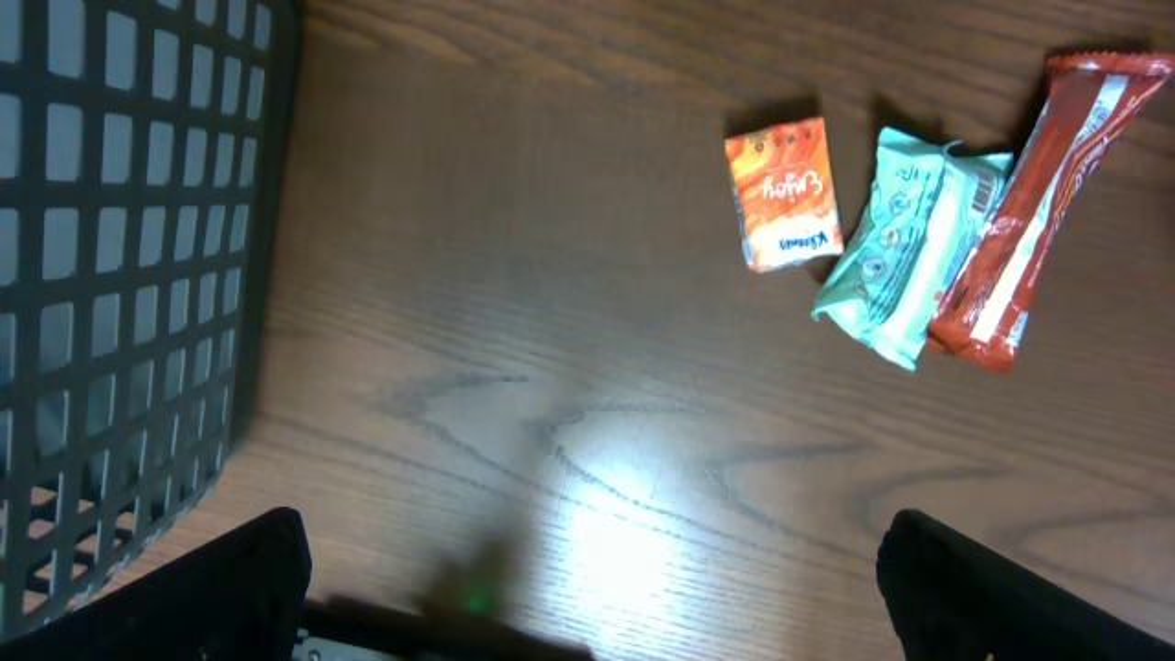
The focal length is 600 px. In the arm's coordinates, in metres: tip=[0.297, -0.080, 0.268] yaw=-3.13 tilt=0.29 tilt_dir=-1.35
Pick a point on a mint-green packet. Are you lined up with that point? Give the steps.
Mint-green packet: pixel (937, 193)
Spot straight below the gripper: (619, 308)
Error right in the image ≈ 0.163 m
Error up in the image ≈ 0.068 m
Image right, in the arm's axes = (cos(yaw), sin(yaw)) = (cos(-3.13), sin(-3.13)) = (-1.000, -0.012)
Image up, in the arm's axes = (-sin(yaw), cos(yaw)) = (0.012, -1.000)
Move = error right · image right + error up · image up = 0.163 · (-1.000, -0.012) + 0.068 · (0.012, -1.000) = (-0.162, -0.070) m
Target = tip + move = (0.297, -0.080) + (-0.162, -0.070) = (0.135, -0.150) m
Distance to move = √((-0.162)² + (-0.070)²) = 0.176 m
Lined up (within 0.02 m)? 0.176 ≥ 0.02, so no
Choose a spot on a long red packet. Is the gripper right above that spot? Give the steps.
Long red packet: pixel (1104, 83)
Spot straight below the gripper: (619, 308)
Error right in the image ≈ 0.243 m
Error up in the image ≈ 0.123 m
Image right, in the arm's axes = (cos(yaw), sin(yaw)) = (cos(-3.13), sin(-3.13)) = (-1.000, -0.012)
Image up, in the arm's axes = (-sin(yaw), cos(yaw)) = (0.012, -1.000)
Move = error right · image right + error up · image up = 0.243 · (-1.000, -0.012) + 0.123 · (0.012, -1.000) = (-0.242, -0.126) m
Target = tip + move = (0.297, -0.080) + (-0.242, -0.126) = (0.055, -0.206) m
Distance to move = √((-0.242)² + (-0.126)²) = 0.273 m
Lined up (within 0.02 m)? 0.273 ≥ 0.02, so no
